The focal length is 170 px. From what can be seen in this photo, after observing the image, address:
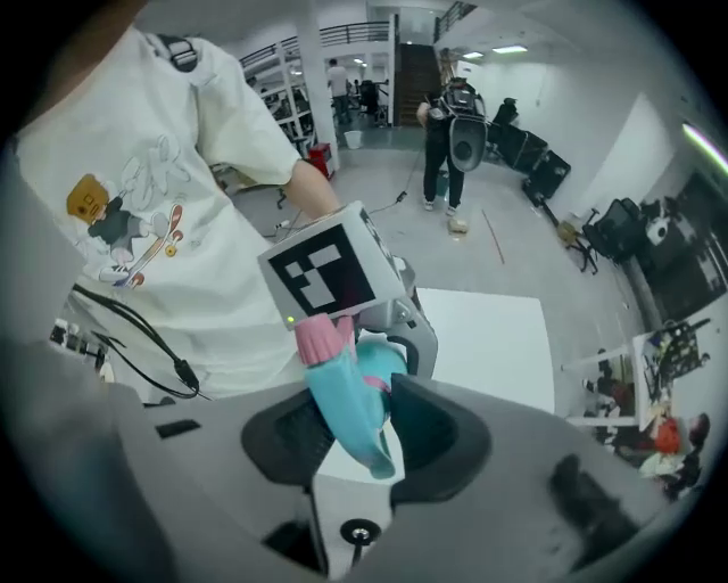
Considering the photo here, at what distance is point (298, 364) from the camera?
1.466ft

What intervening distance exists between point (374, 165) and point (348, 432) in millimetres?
3321

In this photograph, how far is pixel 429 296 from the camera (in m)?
0.556

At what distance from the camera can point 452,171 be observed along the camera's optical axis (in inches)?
58.06

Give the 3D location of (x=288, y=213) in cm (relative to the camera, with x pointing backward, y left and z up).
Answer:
(-202.0, 105.4, 104.4)

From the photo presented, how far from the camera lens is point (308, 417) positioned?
7.1 cm

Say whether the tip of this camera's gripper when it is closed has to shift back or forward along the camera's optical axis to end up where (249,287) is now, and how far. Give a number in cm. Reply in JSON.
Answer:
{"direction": "forward", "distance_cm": 13.8}

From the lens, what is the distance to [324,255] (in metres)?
0.088

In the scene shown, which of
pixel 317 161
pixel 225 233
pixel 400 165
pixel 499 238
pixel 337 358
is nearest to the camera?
pixel 337 358

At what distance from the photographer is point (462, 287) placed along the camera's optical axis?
144.5cm

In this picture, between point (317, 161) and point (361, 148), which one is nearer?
point (317, 161)

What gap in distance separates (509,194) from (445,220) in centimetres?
164.0

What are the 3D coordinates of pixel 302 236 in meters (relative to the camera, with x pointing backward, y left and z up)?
(-0.083, 0.034, 0.029)

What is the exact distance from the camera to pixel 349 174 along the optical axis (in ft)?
7.962

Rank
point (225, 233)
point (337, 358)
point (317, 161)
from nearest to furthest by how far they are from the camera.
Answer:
point (337, 358)
point (225, 233)
point (317, 161)

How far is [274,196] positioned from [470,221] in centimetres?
278.9

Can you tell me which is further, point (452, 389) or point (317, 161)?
point (317, 161)

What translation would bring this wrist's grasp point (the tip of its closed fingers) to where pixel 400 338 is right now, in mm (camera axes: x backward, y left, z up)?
(-44, -36, 12)

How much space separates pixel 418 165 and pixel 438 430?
3.373 meters

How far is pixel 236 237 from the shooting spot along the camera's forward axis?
0.219 meters

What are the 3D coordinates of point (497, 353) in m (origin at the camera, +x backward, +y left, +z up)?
(-0.453, -0.409, -0.192)

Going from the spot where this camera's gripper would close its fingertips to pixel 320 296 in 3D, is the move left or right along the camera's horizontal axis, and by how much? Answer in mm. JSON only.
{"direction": "left", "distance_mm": 22}

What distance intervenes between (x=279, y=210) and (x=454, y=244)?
2.263 meters

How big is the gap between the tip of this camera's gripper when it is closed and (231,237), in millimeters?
262

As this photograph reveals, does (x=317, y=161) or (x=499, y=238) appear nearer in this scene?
(x=499, y=238)

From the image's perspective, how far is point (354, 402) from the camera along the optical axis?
0.071m

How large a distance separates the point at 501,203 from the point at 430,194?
1.293 meters
